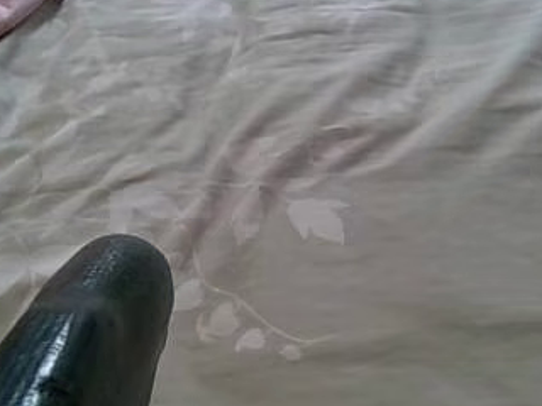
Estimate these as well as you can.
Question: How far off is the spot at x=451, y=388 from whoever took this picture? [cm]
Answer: Depth: 31.3 cm.

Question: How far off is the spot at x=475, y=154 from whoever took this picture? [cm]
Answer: Depth: 40.0 cm.

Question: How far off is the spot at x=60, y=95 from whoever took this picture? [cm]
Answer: Depth: 50.3 cm.

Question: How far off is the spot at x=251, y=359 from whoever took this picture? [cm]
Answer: Depth: 34.2 cm.

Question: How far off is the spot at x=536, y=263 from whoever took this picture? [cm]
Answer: Depth: 34.7 cm.

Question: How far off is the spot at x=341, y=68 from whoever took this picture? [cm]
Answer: Depth: 47.3 cm.

